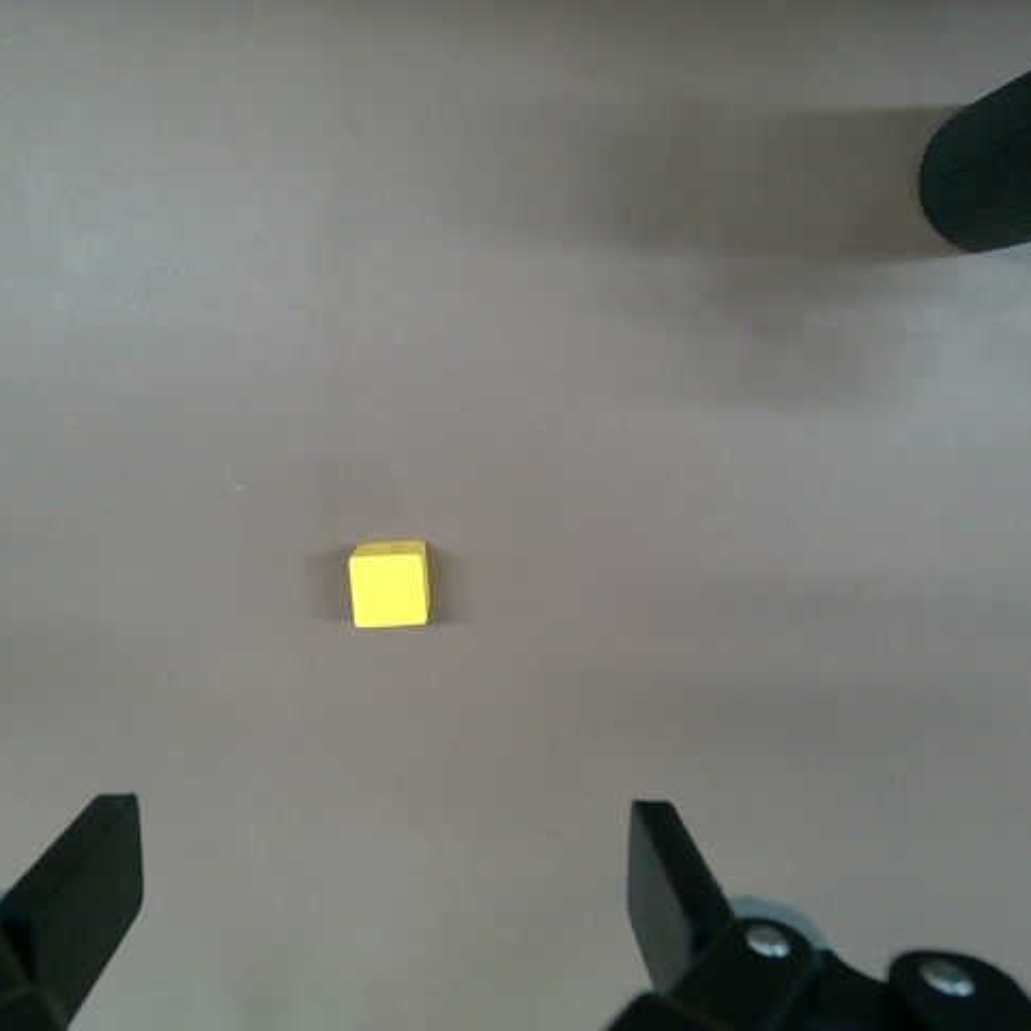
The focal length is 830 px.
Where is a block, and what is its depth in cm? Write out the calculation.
Position in the image: (387, 587)
Edge pixels: (348, 587), (429, 582)
Apparent size = √((429 − 348)² + (587 − 582)²) = 81 px
Physical size ≈ 5.5 cm
Depth = focal length × physical size ÷ apparent size = 830 × 5.5 ÷ 81 = 56.4 cm
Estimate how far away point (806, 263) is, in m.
0.562
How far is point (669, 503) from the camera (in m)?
0.593
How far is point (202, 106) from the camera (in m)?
0.556
